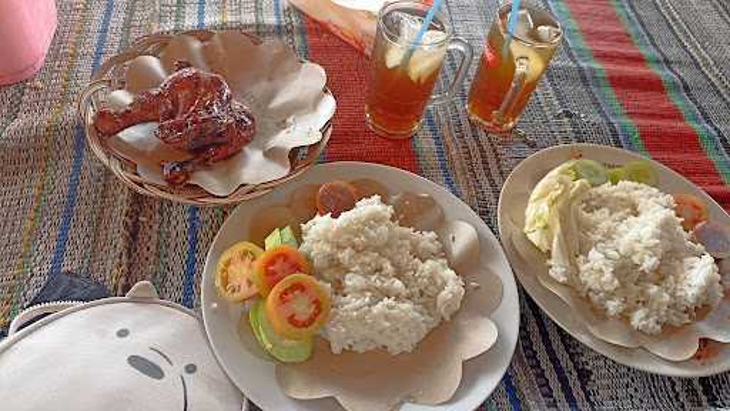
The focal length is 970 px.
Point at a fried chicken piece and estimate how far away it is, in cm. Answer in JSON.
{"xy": [187, 119], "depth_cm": 79.7}
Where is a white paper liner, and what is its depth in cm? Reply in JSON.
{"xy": [250, 84], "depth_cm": 88.0}
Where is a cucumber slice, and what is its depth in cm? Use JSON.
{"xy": [277, 341], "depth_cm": 69.0}
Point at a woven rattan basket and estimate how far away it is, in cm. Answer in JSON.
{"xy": [130, 170], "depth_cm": 78.3}
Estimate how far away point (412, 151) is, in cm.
89.7
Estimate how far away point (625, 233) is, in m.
0.778
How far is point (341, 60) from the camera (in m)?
0.976
